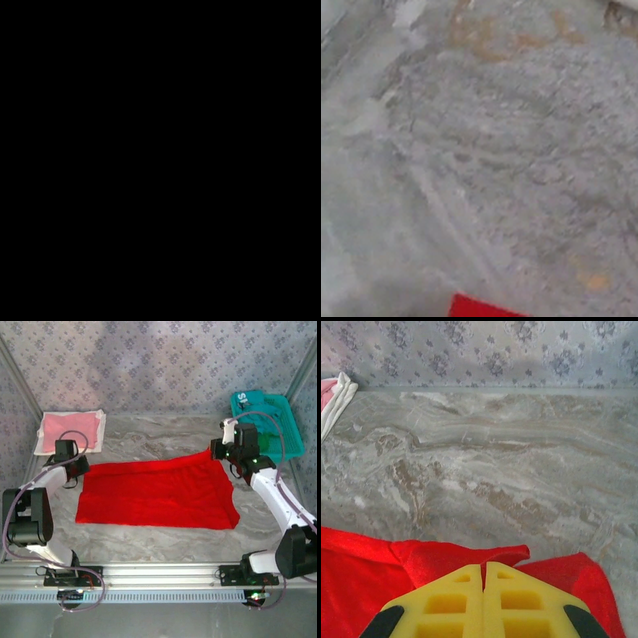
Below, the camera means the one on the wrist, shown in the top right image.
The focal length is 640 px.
> For this image, determine the depth of the spot at (534, 282). No need to be exact. Reply in plain English.
The spot at (534, 282) appears at a camera distance of 6 in.
> distance from the spot at (339, 85) to the spot at (417, 259)? No need to be exact. Reply in plain English.
The Euclidean distance from the spot at (339, 85) to the spot at (417, 259) measures 2 in.
> Determine whether the spot at (547, 179) is positioned at a distance of less than 11 in from the camera. Reply YES or NO.
YES
> How far off is the spot at (419, 239) from the spot at (329, 221)? No need to be exact. Reply in plain English.
Measured point to point, the spot at (329, 221) and the spot at (419, 239) are 1 in apart.
